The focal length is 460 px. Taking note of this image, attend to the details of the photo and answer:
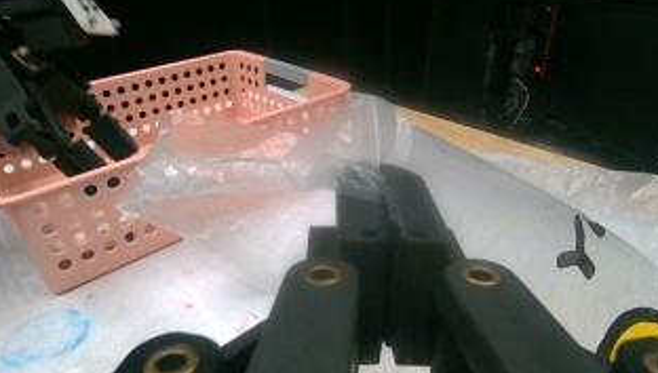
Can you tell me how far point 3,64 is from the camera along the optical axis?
0.906 feet

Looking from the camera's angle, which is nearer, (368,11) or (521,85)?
(368,11)

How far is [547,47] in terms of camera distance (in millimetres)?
1855

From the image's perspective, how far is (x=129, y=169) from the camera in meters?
0.309

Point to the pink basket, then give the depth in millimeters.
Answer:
[146,104], 501 millimeters

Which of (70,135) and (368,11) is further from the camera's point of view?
(368,11)

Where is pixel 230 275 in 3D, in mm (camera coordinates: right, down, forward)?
(-68, 62, 323)

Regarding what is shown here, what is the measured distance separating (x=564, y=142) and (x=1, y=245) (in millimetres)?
1933

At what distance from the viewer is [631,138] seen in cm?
159.6

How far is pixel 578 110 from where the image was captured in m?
1.787

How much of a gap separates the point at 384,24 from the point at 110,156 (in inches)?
49.56

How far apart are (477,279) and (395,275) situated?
1.5 centimetres

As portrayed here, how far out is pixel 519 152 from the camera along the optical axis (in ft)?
1.571

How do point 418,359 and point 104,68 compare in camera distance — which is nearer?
point 418,359

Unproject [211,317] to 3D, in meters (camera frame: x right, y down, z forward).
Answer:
(-0.073, 0.082, 0.289)

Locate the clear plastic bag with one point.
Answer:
(241, 163)

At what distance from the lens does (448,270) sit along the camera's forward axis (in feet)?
0.243

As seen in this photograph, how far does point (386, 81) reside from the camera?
156.3 cm

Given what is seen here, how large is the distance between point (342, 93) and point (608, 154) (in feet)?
5.442
